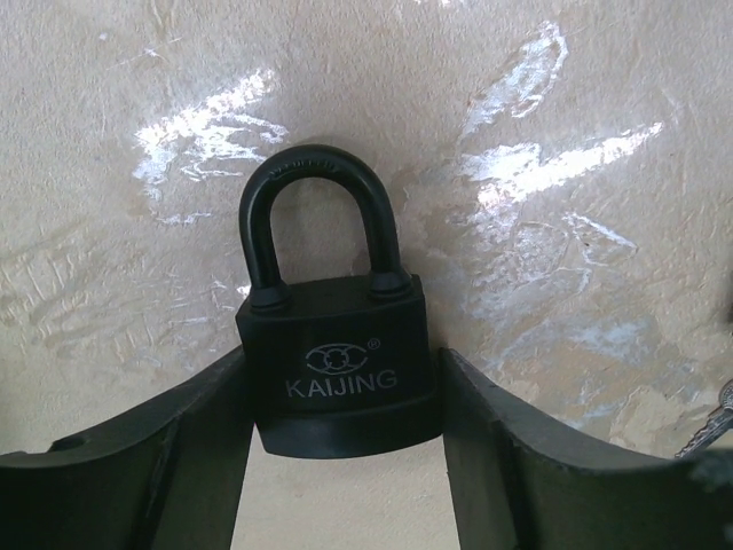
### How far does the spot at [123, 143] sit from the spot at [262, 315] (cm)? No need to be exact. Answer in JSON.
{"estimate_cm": 6}

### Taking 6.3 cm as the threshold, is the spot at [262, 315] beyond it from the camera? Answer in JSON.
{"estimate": true}

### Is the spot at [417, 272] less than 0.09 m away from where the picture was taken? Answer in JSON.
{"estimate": false}

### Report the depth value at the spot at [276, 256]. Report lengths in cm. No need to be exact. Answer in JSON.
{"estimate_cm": 14}

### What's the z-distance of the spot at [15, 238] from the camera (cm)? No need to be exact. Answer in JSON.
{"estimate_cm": 14}

